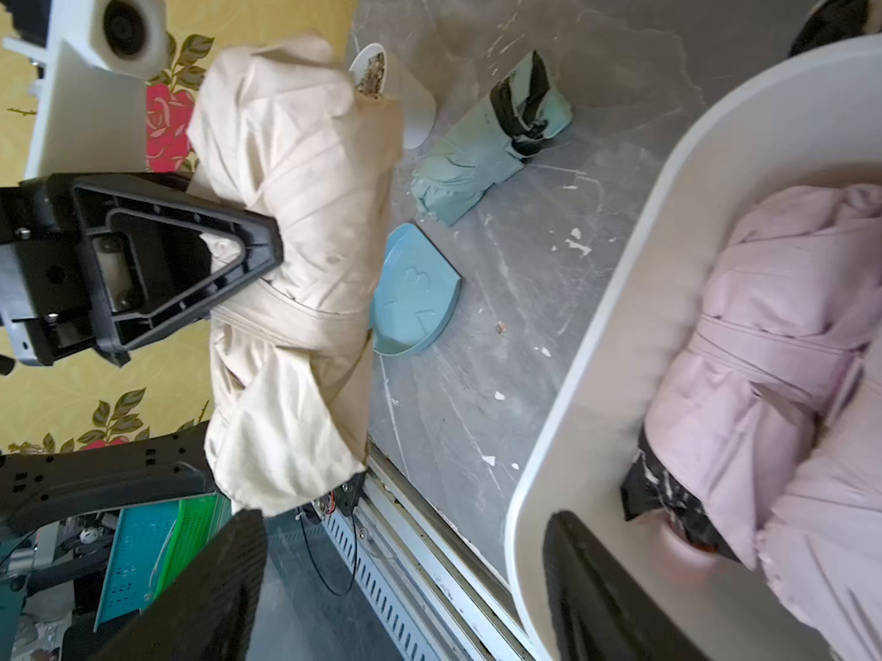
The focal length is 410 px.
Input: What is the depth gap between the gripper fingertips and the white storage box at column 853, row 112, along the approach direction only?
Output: 9.5 cm.
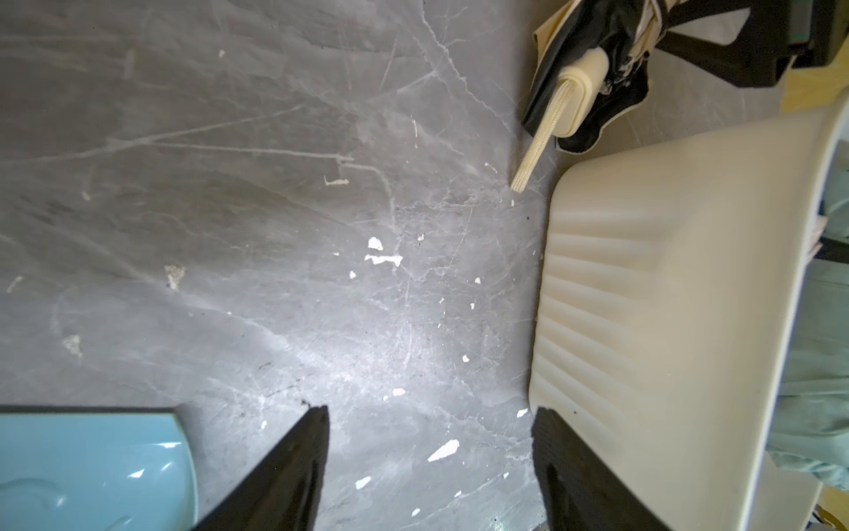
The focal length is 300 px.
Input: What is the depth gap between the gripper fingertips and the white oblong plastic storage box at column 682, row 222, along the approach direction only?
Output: 7.5 cm.
